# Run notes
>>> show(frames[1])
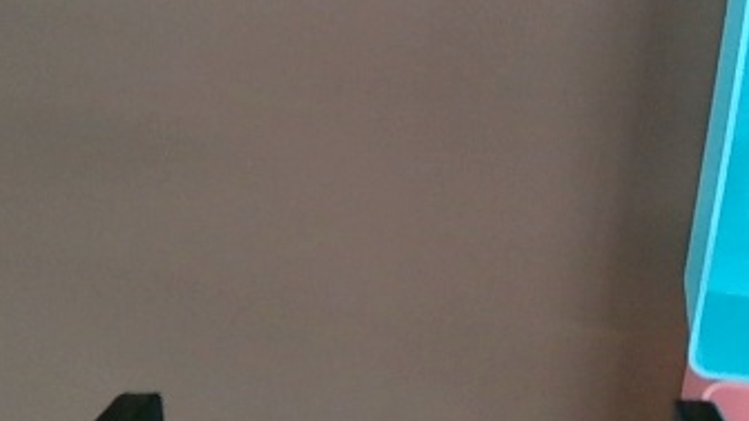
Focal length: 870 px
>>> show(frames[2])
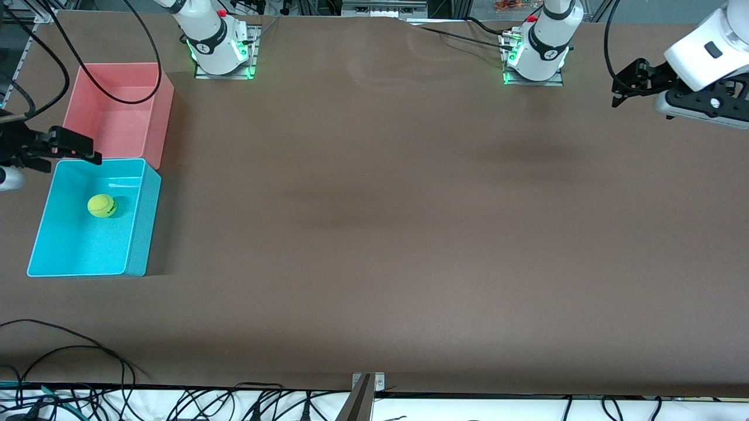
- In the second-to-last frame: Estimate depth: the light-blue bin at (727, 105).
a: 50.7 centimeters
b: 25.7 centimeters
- a
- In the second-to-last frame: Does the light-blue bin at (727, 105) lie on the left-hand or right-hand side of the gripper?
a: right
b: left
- a
